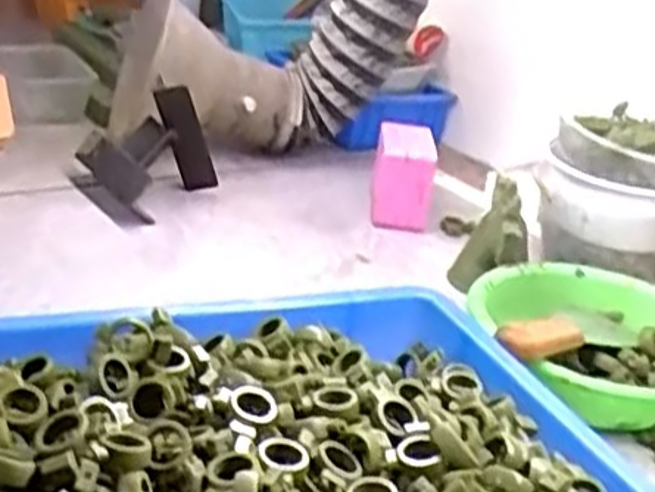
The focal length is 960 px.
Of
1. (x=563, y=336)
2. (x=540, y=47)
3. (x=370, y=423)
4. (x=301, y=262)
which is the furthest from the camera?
(x=540, y=47)

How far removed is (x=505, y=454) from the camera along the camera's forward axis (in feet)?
1.764

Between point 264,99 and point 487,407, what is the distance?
65.3 cm

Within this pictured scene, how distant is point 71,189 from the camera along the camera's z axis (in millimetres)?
1009

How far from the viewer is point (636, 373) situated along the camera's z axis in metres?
0.756

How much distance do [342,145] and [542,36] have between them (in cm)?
30.6

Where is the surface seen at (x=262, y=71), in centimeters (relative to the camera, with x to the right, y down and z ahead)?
(-7.8, -21.0, 114.7)

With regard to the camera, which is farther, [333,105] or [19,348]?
[333,105]

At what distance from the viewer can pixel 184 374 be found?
563 mm

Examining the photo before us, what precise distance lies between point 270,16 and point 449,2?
24.5 centimetres

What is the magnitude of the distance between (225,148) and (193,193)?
10.1 centimetres

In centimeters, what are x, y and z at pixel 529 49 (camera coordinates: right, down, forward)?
(26.2, -25.6, 126.6)

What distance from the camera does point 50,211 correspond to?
0.960 metres

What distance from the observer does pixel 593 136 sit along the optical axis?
911mm

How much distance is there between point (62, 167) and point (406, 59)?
43.3 centimetres

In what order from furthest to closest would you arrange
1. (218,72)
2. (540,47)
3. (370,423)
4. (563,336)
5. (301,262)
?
(540,47) → (218,72) → (301,262) → (563,336) → (370,423)

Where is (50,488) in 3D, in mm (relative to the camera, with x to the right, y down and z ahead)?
(-125, 109, 425)

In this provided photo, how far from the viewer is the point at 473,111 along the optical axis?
1.304 meters

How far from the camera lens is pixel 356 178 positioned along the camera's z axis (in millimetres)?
1144

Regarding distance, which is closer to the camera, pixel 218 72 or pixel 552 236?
pixel 552 236

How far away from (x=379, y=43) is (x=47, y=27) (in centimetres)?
55.2

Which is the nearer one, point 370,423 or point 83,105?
point 370,423

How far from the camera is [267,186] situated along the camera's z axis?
1109 millimetres
